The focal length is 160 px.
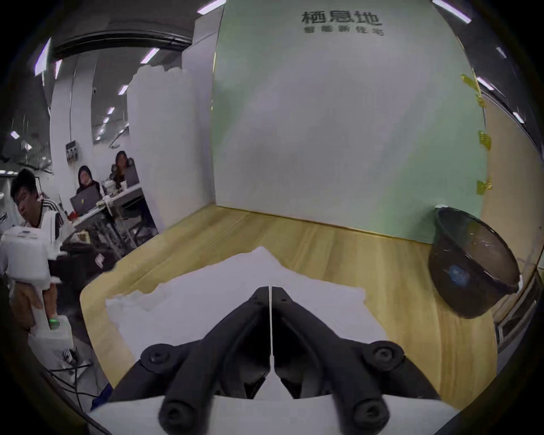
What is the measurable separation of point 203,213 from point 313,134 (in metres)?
0.546

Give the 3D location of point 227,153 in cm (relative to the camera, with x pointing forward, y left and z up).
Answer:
(61.8, 18.4, 26.5)

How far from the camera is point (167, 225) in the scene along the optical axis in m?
0.576

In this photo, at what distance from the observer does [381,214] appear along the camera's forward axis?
0.454 m

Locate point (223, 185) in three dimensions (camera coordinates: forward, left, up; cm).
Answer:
(68.6, 21.7, 14.3)

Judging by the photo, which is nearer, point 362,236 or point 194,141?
point 362,236

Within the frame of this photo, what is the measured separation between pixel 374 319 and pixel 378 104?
22.33 inches

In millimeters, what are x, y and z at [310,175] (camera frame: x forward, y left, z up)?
(518, -130, 142)

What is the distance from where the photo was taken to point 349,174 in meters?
0.462

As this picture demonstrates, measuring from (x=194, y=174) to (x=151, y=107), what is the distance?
0.357m

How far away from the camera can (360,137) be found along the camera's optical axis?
1.330 ft

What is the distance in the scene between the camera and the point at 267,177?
585 mm

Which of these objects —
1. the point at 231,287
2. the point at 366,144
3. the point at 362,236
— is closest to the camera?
the point at 231,287

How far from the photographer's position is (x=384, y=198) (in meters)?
0.435

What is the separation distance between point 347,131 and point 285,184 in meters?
0.278

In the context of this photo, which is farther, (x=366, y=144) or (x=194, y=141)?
(x=194, y=141)

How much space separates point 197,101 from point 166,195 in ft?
1.444

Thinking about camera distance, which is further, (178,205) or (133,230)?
(133,230)

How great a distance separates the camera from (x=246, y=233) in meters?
0.532

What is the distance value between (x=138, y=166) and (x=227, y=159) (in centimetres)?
37.8

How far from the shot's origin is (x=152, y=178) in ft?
1.596

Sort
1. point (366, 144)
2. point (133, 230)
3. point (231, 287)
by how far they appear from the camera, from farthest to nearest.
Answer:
1. point (133, 230)
2. point (366, 144)
3. point (231, 287)

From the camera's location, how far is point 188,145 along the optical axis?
1.937ft
